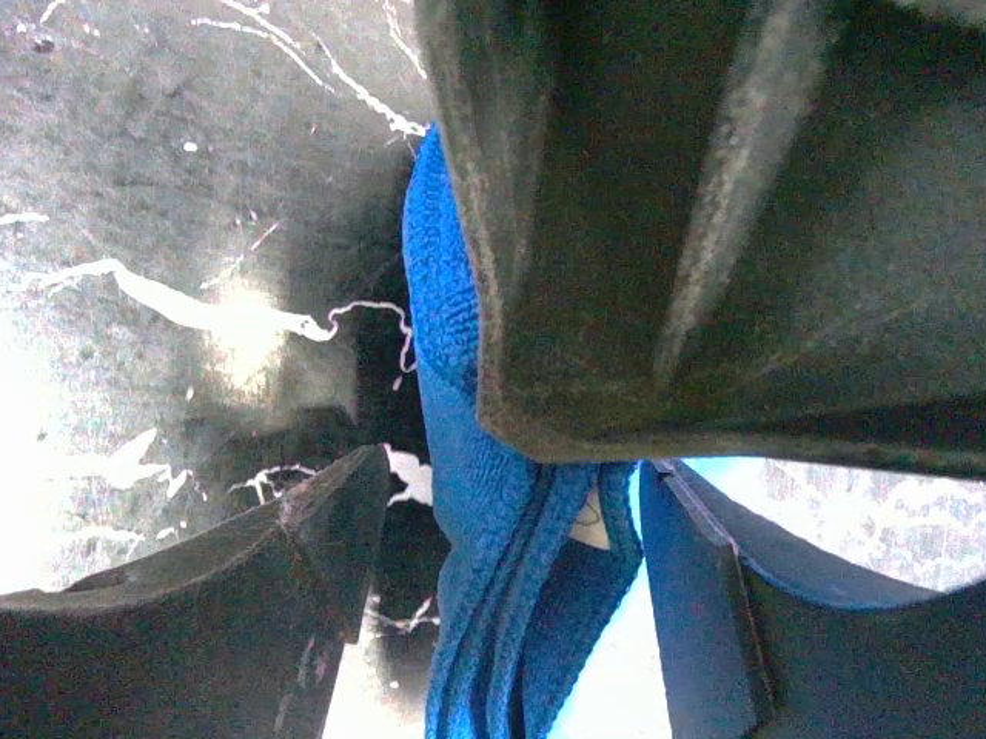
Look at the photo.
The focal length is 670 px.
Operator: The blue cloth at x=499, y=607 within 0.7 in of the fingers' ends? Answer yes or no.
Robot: no
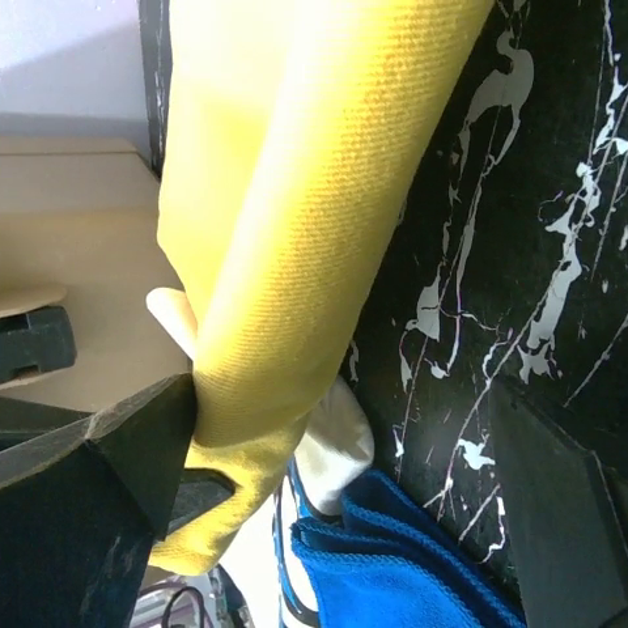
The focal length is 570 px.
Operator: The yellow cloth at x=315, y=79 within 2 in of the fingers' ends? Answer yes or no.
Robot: no
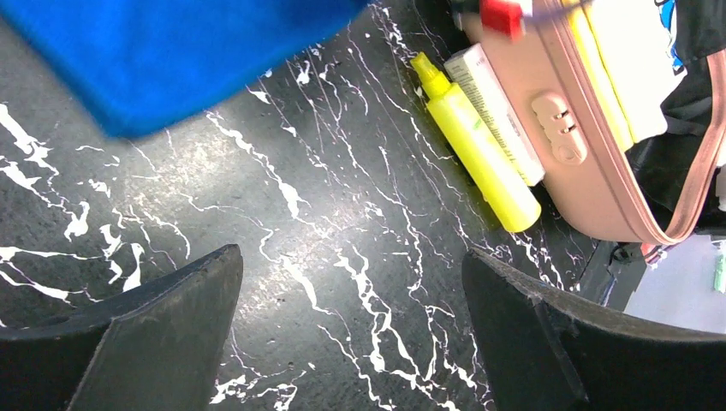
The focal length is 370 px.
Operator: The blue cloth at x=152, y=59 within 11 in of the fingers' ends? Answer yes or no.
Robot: yes
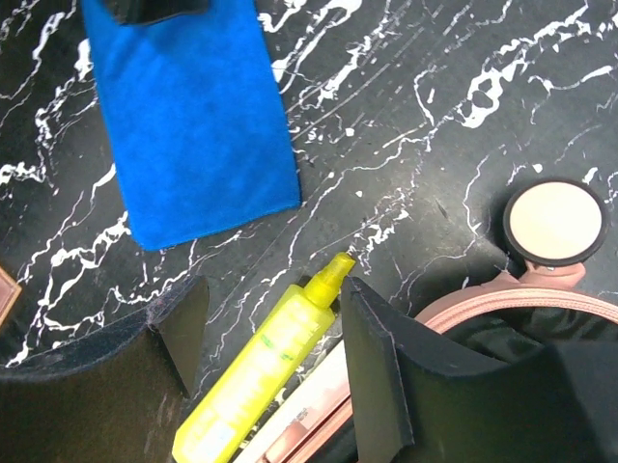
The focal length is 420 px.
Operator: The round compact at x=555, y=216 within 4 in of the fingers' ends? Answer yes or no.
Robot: no
